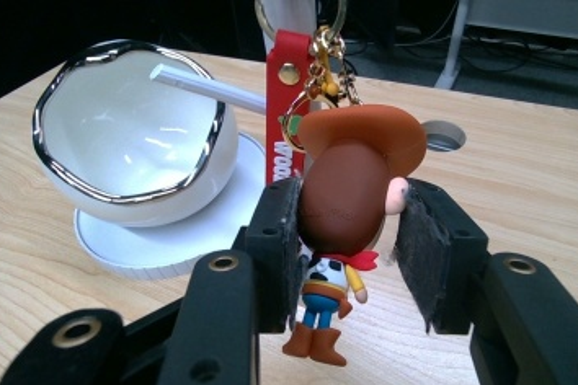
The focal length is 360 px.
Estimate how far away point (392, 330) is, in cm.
22.3
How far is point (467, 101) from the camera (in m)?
0.382
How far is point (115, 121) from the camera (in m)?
0.277
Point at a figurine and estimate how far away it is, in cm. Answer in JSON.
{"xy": [363, 141], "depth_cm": 10.5}
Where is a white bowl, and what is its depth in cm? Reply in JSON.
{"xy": [134, 137], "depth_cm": 29.3}
